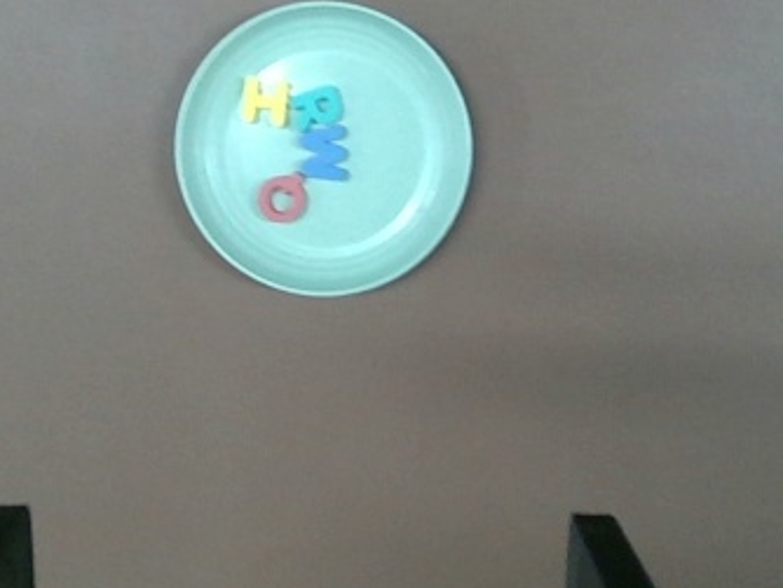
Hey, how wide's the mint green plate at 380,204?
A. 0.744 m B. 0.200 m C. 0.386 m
B.
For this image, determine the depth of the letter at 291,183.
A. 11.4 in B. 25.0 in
B.
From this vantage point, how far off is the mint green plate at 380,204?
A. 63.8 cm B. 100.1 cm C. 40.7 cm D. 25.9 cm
A.
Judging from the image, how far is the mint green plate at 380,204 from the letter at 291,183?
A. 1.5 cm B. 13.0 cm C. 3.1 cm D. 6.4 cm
D.
